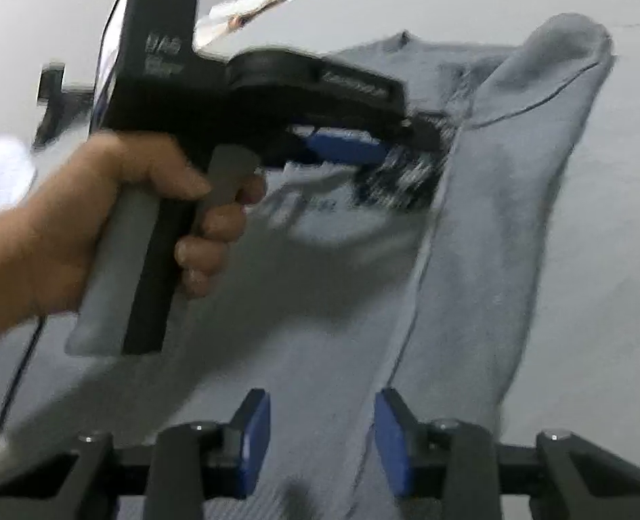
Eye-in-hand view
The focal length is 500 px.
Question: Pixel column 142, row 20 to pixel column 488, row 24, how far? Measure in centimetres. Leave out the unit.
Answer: 53

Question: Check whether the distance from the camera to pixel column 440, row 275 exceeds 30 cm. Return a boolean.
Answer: False

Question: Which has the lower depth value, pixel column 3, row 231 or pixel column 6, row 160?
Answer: pixel column 3, row 231

